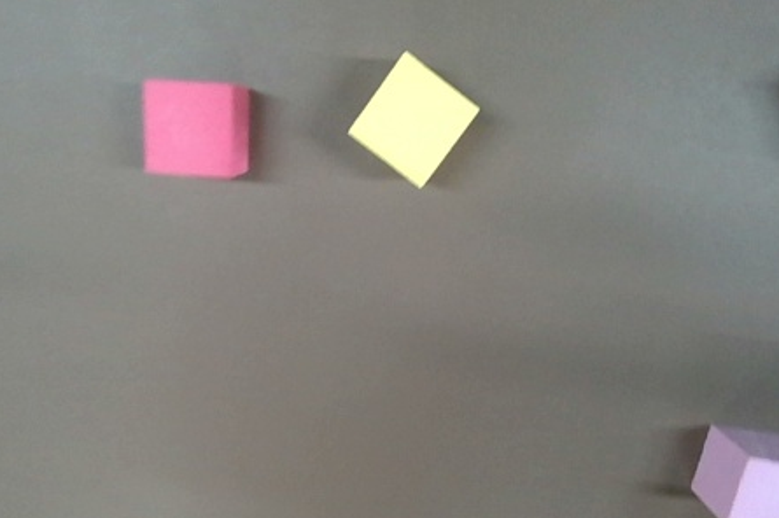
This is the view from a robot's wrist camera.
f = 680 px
| depth at the pink block at (195,119) (centimetres) | 45 |
| grip width for the yellow block at (417,114) (centimetres) | 6 |
| the pink cube at (758,482) camera depth (centimetres) | 50 |
